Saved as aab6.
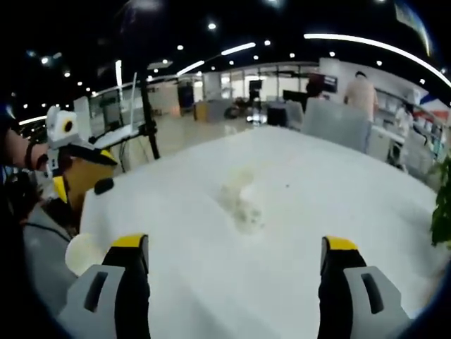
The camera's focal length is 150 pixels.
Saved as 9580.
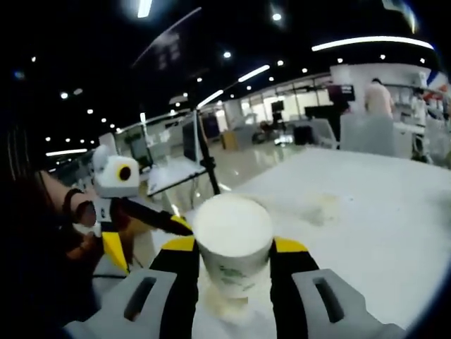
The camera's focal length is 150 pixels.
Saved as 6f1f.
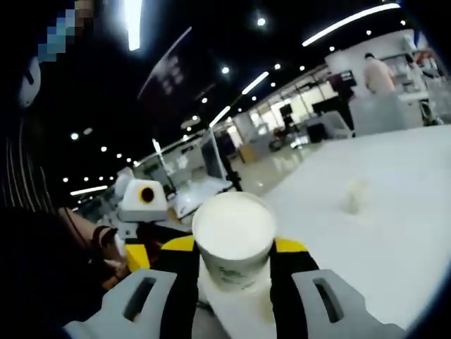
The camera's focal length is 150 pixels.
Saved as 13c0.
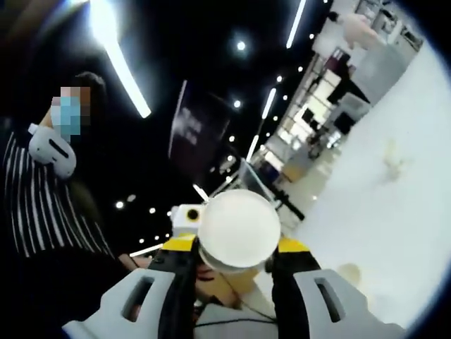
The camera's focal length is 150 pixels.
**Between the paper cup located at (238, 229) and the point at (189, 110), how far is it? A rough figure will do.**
0.7 metres.

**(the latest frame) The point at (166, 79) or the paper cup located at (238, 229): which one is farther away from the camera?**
The point at (166, 79).

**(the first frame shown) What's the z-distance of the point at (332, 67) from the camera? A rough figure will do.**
3.0 metres.

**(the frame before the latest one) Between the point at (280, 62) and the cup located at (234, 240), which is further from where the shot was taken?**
The point at (280, 62).

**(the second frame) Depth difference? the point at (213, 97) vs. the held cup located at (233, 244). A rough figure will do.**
5.2 metres.

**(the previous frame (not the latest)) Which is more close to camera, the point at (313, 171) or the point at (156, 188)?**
The point at (156, 188).

